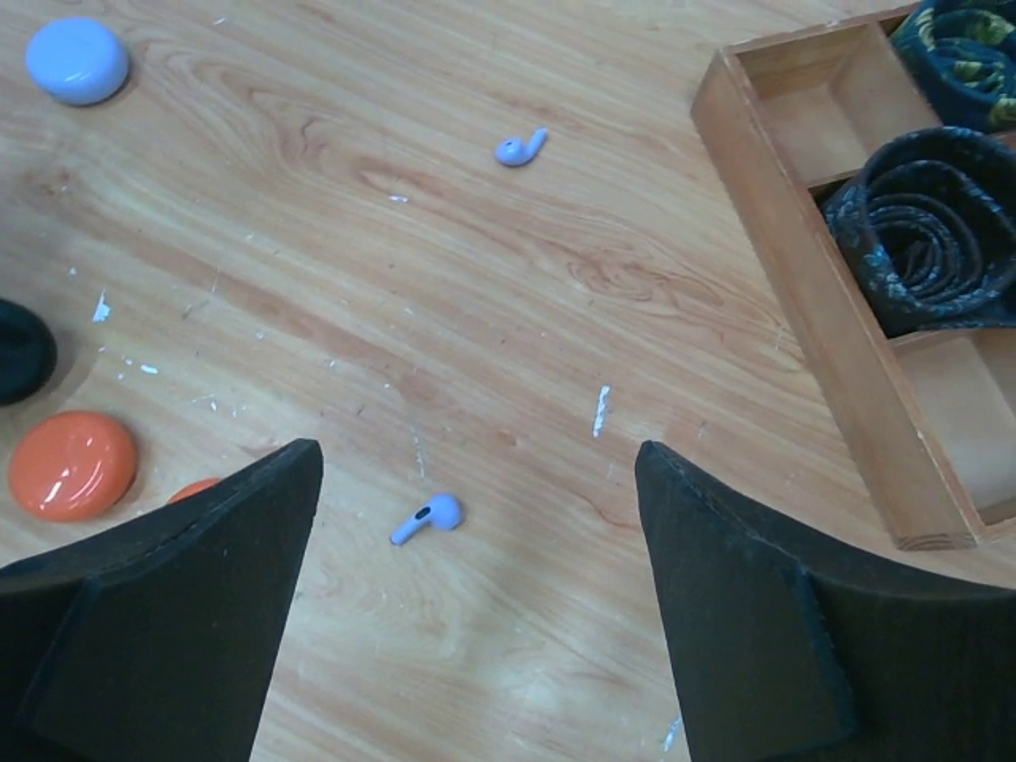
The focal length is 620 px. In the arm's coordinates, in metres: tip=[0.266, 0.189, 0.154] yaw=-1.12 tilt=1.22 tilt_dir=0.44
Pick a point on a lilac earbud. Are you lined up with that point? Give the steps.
Lilac earbud: pixel (426, 518)
Going straight down, the gripper lands at: (474, 526)
Error right in the picture ≈ -0.021 m
Error up in the picture ≈ 0.001 m
Picture right, in the arm's axes = (cos(yaw), sin(yaw)) = (cos(-1.12), sin(-1.12)) = (0.436, -0.900)
Picture up, in the arm's axes = (-sin(yaw), cos(yaw)) = (0.900, 0.436)
Move = error right * picture right + error up * picture up = -0.021 * (0.436, -0.900) + 0.001 * (0.900, 0.436) = (-0.008, 0.019) m
Target = tip + move = (0.266, 0.189) + (-0.008, 0.019) = (0.258, 0.208) m
Length of the move = sqrt((-0.008)^2 + 0.019^2) = 0.021 m
Lined up (within 0.02 m)? 0.021 >= 0.02, so no
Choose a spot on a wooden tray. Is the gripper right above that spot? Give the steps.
Wooden tray: pixel (794, 270)
Going straight down, the gripper lands at: (474, 526)
Error right in the picture ≈ 0.157 m
Error up in the picture ≈ 0.122 m
Picture right, in the arm's axes = (cos(yaw), sin(yaw)) = (cos(-1.12), sin(-1.12)) = (0.436, -0.900)
Picture up, in the arm's axes = (-sin(yaw), cos(yaw)) = (0.900, 0.436)
Move = error right * picture right + error up * picture up = 0.157 * (0.436, -0.900) + 0.122 * (0.900, 0.436) = (0.178, -0.088) m
Target = tip + move = (0.266, 0.189) + (0.178, -0.088) = (0.444, 0.101) m
Length of the move = sqrt(0.178^2 + (-0.088)^2) = 0.199 m
Lined up (within 0.02 m)? 0.199 >= 0.02, so no
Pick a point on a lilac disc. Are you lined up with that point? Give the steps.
Lilac disc: pixel (76, 61)
Going straight down, the gripper lands at: (474, 526)
Error right in the picture ≈ -0.219 m
Error up in the picture ≈ 0.238 m
Picture right, in the arm's axes = (cos(yaw), sin(yaw)) = (cos(-1.12), sin(-1.12)) = (0.436, -0.900)
Picture up, in the arm's axes = (-sin(yaw), cos(yaw)) = (0.900, 0.436)
Move = error right * picture right + error up * picture up = -0.219 * (0.436, -0.900) + 0.238 * (0.900, 0.436) = (0.119, 0.301) m
Target = tip + move = (0.266, 0.189) + (0.119, 0.301) = (0.385, 0.490) m
Length of the move = sqrt(0.119^2 + 0.301^2) = 0.324 m
Lined up (within 0.02 m)? 0.324 >= 0.02, so no
